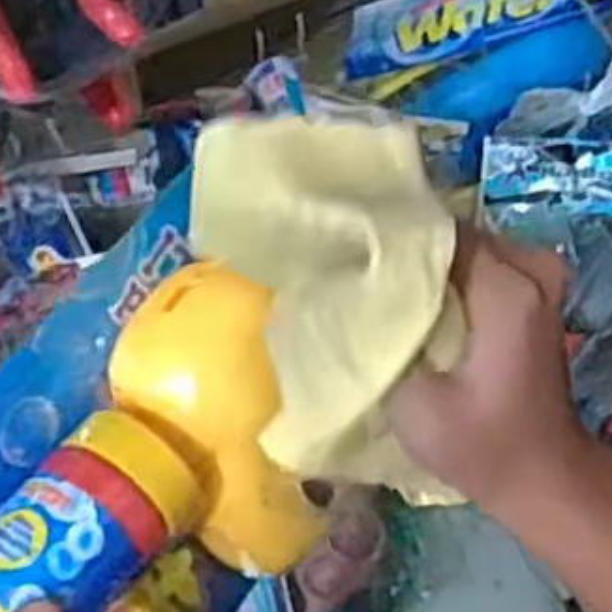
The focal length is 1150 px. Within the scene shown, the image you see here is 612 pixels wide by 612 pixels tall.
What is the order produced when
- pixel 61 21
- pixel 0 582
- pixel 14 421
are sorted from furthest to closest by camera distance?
pixel 61 21
pixel 14 421
pixel 0 582

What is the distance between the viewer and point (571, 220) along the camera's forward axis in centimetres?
82.9

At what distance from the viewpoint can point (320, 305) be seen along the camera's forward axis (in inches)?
12.50

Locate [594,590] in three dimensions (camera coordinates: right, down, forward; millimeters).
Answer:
(96, 95, 383)

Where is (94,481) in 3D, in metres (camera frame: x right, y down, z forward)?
(-0.064, 0.053, 0.348)

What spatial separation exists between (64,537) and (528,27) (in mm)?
635

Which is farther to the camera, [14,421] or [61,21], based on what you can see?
[61,21]

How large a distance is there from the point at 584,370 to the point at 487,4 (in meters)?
0.36

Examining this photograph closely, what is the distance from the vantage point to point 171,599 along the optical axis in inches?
16.71

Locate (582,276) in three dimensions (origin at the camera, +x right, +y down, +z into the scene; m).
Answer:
(0.207, -0.022, 0.864)

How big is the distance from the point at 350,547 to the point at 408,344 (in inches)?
40.01

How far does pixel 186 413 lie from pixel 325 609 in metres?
0.95

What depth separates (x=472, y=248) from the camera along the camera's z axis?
0.35m

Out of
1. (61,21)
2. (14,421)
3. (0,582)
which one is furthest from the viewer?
(61,21)

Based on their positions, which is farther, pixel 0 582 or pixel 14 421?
pixel 14 421

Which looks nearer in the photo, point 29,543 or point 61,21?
point 29,543

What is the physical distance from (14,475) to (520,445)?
0.530 feet

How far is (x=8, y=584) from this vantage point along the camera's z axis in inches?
12.89

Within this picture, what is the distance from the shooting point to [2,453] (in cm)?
36.3

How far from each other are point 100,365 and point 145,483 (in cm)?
4.9

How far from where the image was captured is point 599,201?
815 millimetres

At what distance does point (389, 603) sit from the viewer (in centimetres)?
129.2

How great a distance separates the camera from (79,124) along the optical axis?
0.74m
